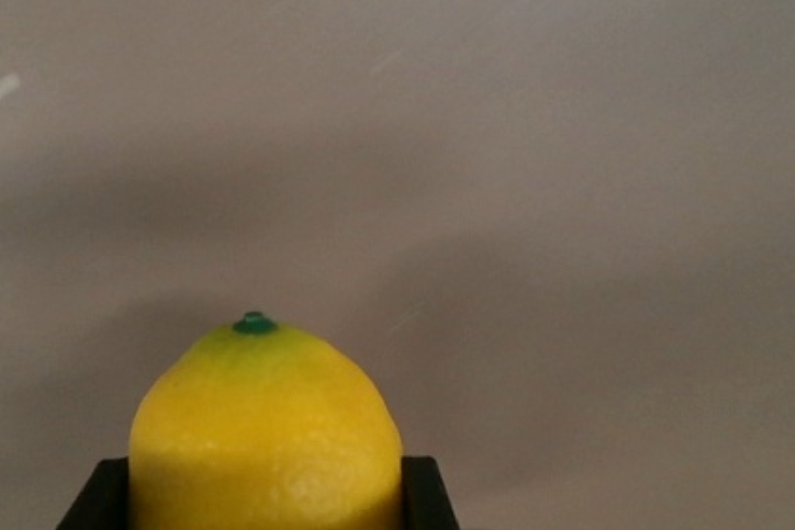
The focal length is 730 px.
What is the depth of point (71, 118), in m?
0.23
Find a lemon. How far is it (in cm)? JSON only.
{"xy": [265, 443], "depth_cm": 13.2}
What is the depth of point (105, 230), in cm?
23.5
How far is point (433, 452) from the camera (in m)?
0.25
